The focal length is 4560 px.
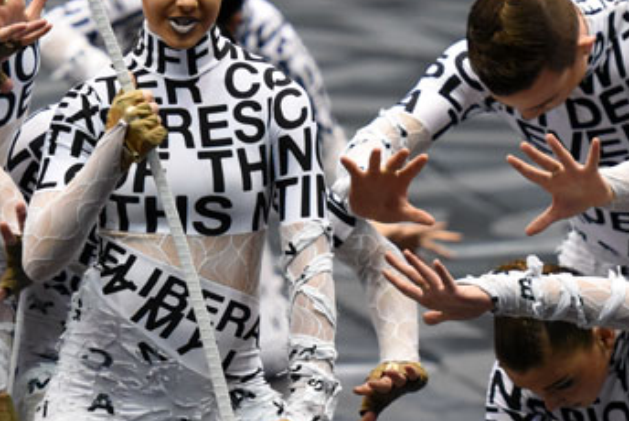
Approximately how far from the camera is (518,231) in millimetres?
18451

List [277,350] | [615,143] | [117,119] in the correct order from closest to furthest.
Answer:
[117,119]
[615,143]
[277,350]

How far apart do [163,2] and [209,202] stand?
1.29 ft

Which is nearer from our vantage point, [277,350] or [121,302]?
[121,302]

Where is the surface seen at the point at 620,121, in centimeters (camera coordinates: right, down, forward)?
(68, -20, 1020)

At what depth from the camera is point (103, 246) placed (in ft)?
29.3

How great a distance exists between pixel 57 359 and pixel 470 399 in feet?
18.1

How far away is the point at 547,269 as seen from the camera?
9305mm

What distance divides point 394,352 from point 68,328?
0.67m

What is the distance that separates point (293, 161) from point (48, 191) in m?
0.48

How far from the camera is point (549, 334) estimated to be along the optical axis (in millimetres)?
9351

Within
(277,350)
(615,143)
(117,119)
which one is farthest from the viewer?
(277,350)

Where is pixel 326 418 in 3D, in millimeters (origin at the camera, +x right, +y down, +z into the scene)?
(23, 398, 8743)

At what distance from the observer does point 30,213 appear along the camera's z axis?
8.86 meters

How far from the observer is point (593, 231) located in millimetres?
10717

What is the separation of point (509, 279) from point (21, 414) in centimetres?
130

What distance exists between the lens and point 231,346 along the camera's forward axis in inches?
352

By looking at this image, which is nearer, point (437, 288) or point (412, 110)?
point (437, 288)

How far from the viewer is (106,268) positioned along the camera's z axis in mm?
8913

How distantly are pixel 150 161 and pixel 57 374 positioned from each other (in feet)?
2.20

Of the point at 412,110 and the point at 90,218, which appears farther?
the point at 412,110

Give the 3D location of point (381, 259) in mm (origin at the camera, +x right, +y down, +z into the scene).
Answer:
(143, 104, 9788)

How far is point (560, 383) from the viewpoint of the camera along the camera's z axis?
31.2 feet
